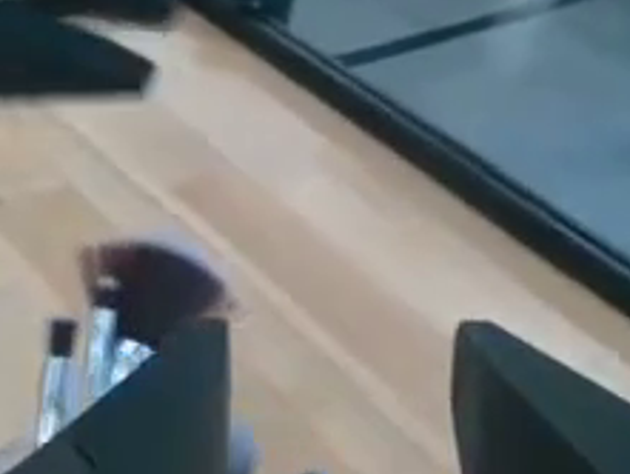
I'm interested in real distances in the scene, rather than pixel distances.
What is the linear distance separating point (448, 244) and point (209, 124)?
0.544 feet

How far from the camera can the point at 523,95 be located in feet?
9.39

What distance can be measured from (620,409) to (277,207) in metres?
0.43

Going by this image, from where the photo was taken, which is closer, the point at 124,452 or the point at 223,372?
the point at 124,452

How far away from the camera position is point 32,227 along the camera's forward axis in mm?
458

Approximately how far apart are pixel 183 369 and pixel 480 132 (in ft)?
8.43

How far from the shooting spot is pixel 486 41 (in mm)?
3127

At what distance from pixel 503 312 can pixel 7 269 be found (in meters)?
0.24

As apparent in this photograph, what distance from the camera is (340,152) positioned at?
1.878 feet

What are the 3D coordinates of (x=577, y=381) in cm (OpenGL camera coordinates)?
(2.5, -1.4, -9.1)

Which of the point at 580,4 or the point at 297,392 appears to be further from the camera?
the point at 580,4

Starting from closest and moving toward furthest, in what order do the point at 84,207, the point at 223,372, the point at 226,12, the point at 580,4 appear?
1. the point at 223,372
2. the point at 84,207
3. the point at 226,12
4. the point at 580,4

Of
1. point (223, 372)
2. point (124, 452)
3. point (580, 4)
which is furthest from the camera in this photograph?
point (580, 4)

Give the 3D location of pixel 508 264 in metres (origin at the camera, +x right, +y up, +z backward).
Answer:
(0.103, -0.014, -0.510)

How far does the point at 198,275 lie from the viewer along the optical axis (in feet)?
0.90

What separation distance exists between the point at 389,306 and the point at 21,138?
229 mm

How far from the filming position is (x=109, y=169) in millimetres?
511

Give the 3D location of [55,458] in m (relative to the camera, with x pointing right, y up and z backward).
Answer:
(-0.020, -0.017, -0.071)

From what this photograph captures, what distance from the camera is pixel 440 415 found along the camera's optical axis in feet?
1.33

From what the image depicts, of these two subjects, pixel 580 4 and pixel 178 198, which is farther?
pixel 580 4

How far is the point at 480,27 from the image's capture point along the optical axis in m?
3.21

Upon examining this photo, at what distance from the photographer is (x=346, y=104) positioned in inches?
24.10

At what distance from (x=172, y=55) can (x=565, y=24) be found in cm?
297.7
